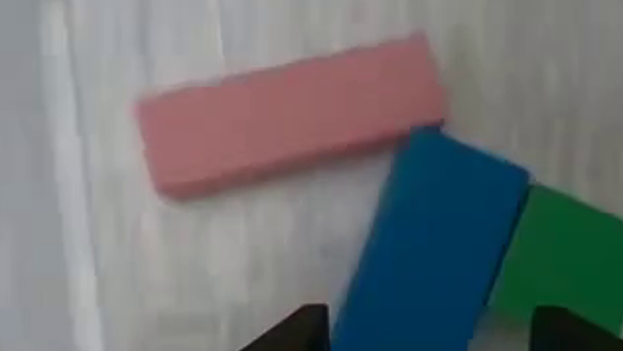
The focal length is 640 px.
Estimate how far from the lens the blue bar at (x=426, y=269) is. 136mm
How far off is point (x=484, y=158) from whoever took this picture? 140mm
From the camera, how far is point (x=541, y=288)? 134mm
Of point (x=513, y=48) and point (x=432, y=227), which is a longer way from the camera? point (x=513, y=48)
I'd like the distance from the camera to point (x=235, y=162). 155mm
